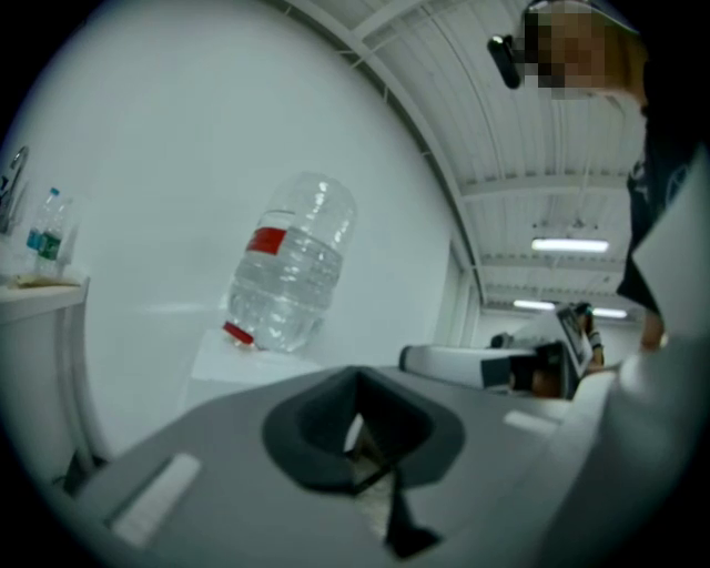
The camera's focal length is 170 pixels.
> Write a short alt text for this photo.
Fisheye view from a gripper of a large clear water jug tilted against a white wall, with a person at the right.
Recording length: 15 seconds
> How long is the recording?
15 seconds
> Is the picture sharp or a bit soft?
A bit soft and blurry
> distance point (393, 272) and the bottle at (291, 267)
90.5 centimetres
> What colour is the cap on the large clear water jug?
The cap on the large jug is red.
